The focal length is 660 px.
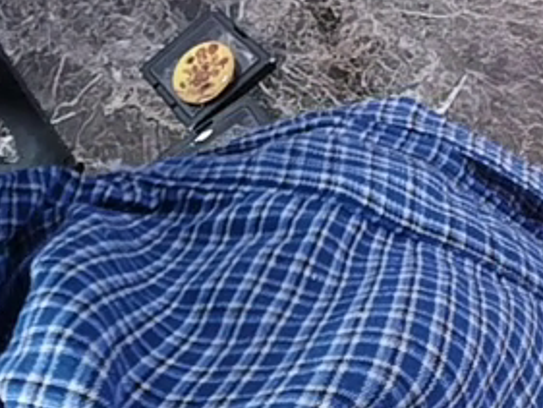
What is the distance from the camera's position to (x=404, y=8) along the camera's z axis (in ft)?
1.308

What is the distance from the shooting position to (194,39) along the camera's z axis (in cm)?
43.3

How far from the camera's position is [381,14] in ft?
1.320

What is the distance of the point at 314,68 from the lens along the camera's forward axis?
15.79 inches

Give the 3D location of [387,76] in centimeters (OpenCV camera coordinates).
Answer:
(7.0, -7.3, 38.4)

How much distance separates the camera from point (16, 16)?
521mm

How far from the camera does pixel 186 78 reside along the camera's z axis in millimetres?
414

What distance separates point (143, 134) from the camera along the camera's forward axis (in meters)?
0.424

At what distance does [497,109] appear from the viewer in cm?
35.4

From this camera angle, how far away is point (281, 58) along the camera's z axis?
1.357 ft
